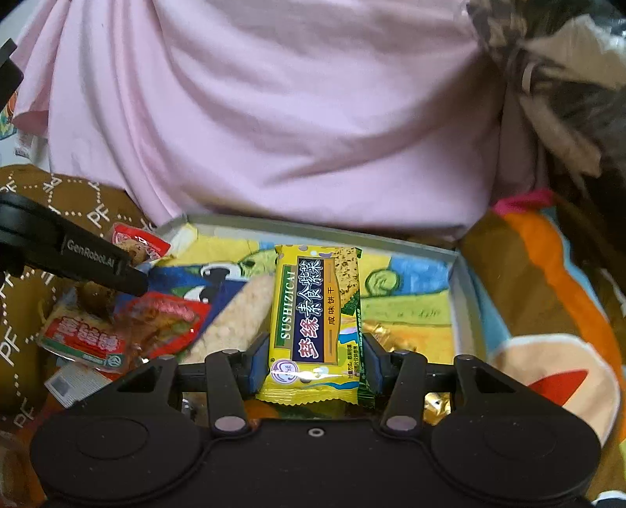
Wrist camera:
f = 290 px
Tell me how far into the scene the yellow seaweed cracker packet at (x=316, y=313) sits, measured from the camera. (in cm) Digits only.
14.4
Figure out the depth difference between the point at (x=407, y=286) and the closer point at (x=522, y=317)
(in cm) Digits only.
10.5
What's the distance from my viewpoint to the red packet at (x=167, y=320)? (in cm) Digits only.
21.7
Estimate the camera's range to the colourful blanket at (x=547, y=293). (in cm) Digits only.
18.9
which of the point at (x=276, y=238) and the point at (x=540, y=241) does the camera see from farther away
point at (x=276, y=238)
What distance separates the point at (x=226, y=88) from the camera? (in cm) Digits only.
31.9
